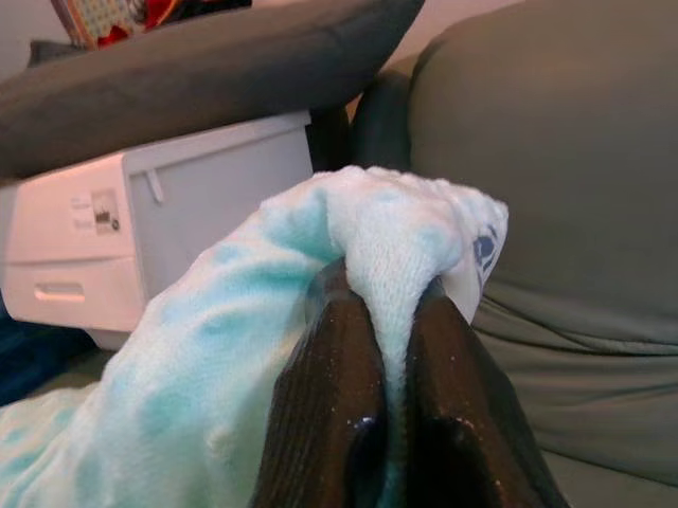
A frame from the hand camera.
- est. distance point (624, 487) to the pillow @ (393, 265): 611 mm
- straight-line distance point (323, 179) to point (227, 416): 66 mm
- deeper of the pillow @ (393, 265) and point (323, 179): point (323, 179)
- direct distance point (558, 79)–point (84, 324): 678 mm
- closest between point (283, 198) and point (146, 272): point (283, 198)
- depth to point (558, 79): 524 mm
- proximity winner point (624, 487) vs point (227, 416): point (227, 416)
